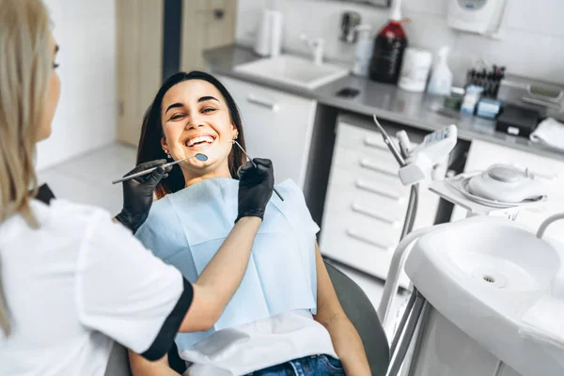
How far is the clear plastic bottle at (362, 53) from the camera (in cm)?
275.2
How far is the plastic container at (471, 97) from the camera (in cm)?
235.5
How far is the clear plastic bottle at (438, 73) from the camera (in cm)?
258.0
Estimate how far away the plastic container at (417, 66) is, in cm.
258.2
